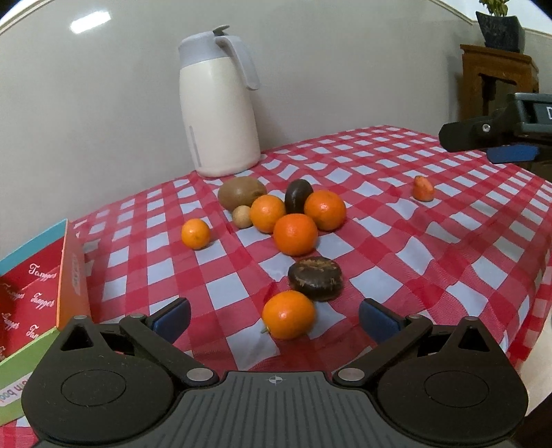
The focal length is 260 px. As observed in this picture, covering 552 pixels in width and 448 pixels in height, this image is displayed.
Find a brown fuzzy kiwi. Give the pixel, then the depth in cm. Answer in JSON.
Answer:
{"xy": [242, 192], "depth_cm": 28.3}

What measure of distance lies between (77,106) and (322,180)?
1.620ft

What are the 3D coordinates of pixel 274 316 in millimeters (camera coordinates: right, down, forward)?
(-1, 46, 148)

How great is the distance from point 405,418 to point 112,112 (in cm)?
57.3

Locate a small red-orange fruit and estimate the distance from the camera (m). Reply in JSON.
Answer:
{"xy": [423, 188], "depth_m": 0.268}

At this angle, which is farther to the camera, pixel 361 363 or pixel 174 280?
pixel 174 280

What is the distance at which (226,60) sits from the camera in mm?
334

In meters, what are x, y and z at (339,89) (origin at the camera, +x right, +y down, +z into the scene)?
(0.165, -0.385, 0.571)

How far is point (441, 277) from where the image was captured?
17.0cm

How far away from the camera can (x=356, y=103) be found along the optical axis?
610mm

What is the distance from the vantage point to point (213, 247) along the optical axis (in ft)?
0.85

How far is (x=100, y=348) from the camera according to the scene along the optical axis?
0.204 feet

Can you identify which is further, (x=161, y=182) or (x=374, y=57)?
(x=374, y=57)

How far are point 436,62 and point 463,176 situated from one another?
2.372 ft

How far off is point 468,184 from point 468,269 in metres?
0.21

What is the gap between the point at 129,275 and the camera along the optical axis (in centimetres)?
24.0

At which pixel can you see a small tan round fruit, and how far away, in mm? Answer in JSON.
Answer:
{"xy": [242, 216], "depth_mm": 268}

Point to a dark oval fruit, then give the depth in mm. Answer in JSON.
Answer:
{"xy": [298, 195], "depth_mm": 255}

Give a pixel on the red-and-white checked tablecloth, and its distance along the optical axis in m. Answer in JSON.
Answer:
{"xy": [414, 276], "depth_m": 0.181}

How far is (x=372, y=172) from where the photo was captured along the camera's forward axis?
1.189ft

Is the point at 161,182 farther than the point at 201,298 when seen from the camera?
Yes

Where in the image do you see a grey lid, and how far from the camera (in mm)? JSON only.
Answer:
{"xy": [200, 49], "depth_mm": 313}

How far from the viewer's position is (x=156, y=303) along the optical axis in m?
0.20
